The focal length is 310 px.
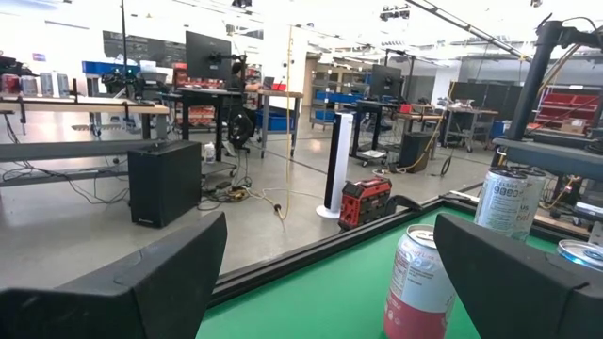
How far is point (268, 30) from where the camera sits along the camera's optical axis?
15.400 feet

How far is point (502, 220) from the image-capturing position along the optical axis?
47.6 cm

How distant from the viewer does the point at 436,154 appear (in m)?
4.853

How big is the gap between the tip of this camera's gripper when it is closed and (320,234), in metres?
2.155

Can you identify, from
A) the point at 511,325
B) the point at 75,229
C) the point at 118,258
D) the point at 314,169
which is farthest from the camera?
the point at 314,169

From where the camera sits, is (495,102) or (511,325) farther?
(495,102)

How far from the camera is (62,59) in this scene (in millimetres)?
4049

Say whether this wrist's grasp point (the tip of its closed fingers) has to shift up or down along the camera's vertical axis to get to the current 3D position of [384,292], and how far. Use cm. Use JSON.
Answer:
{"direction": "down", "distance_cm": 13.8}

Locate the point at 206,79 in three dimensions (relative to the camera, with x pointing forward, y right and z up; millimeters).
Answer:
(2866, -918, 875)

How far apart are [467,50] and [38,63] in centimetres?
616.9

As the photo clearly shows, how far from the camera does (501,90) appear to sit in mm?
4833

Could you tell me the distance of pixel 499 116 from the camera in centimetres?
492.6

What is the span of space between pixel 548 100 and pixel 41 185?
21.986ft

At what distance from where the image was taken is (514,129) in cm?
104.8

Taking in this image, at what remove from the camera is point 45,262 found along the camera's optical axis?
5.274 ft

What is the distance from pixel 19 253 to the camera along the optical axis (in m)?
1.659

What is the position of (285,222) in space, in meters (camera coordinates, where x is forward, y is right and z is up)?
(2.348, -0.140, -0.386)

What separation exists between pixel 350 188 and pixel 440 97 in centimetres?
364.9

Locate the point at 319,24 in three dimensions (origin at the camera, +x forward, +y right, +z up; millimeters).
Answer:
(4887, 252, 2388)

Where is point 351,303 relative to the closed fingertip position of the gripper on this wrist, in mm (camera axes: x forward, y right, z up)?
(262, 48, -141)

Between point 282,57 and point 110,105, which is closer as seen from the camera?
point 110,105

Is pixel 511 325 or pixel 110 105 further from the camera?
pixel 110 105

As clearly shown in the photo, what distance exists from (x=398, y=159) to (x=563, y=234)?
3.317 m

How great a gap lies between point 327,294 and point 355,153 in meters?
3.698

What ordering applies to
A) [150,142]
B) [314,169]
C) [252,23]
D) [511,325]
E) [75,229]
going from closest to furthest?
[511,325]
[75,229]
[150,142]
[314,169]
[252,23]

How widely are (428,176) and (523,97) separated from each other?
112.16 inches

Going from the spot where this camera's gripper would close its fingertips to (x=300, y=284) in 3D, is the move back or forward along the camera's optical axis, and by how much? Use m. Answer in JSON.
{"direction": "forward", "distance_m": 0.288}
